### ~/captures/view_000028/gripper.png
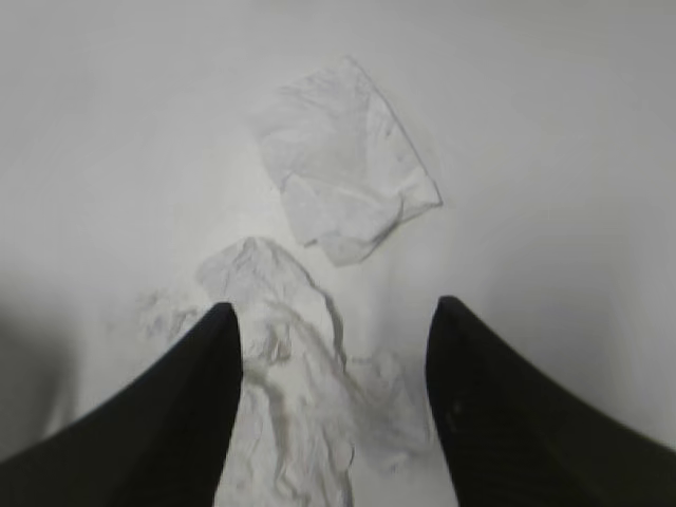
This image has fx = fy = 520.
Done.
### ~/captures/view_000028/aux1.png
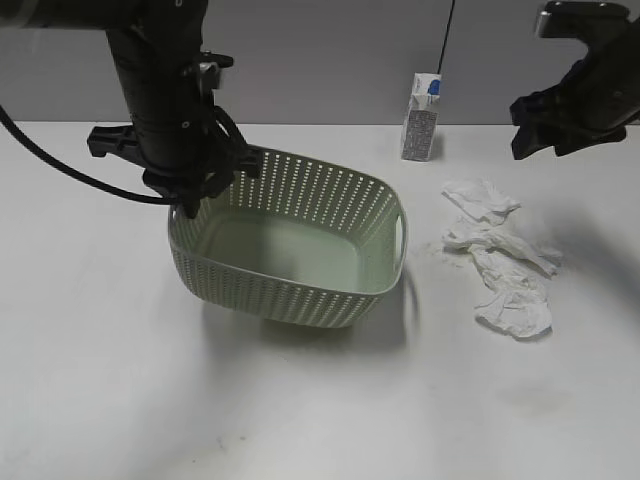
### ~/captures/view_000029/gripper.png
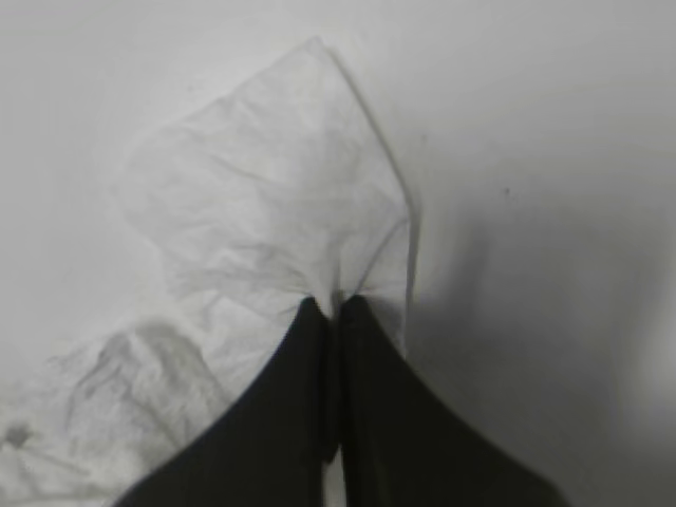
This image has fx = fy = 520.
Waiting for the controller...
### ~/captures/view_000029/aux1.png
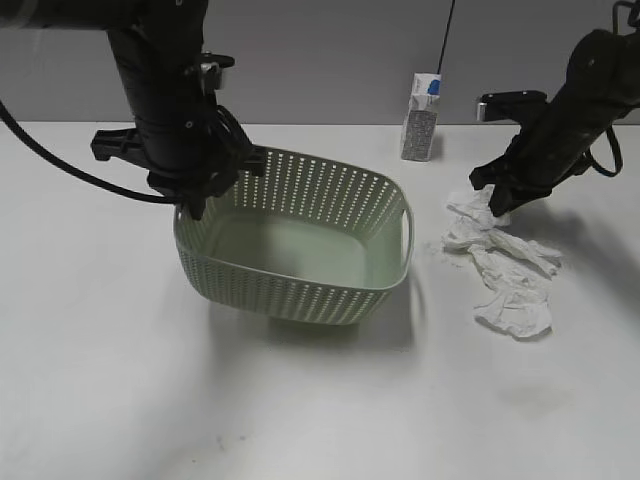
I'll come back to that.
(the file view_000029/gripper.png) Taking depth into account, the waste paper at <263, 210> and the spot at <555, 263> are seventy-eight millimetres apart.
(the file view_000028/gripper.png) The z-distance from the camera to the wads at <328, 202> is two hundred fifty-eight millimetres.
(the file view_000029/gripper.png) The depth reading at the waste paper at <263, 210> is one hundred thirty-one millimetres.
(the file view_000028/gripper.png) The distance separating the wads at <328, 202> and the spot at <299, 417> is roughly one hundred eight millimetres.
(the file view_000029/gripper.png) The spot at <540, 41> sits one hundred thirty millimetres from the camera.
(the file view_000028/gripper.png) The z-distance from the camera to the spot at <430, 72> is two hundred sixty-six millimetres.
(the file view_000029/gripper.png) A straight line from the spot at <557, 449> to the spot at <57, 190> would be one hundred fifty-eight millimetres long.
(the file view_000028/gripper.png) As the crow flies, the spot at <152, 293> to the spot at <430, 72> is one hundred eighty-two millimetres.
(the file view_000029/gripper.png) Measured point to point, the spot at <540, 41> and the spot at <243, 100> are seventy-six millimetres apart.
